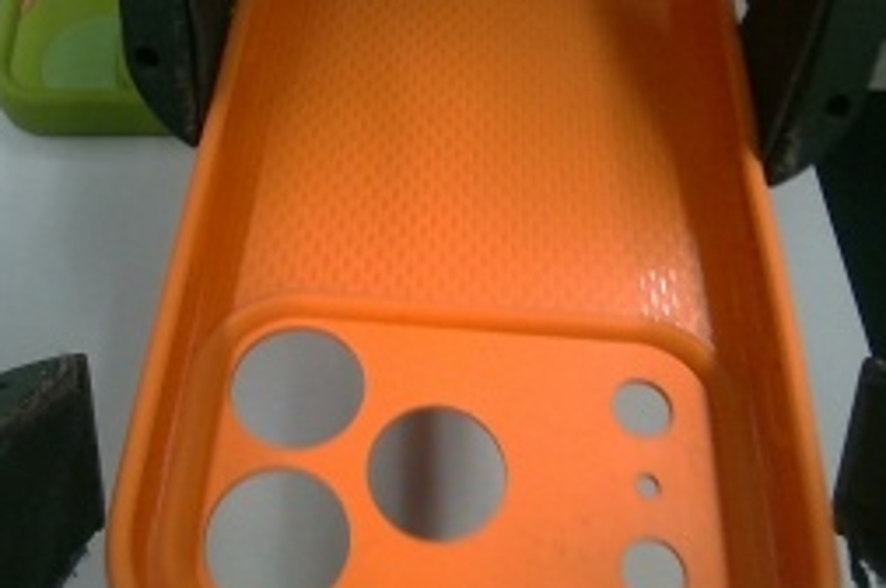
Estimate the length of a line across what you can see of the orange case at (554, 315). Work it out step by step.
Real size ≈ 7.2 cm
Endpoints: (162, 315), (789, 315)
Apparent size = 789 - 162 = 627 px
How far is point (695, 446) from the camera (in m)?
0.09
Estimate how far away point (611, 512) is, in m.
0.09
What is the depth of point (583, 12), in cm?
11.8
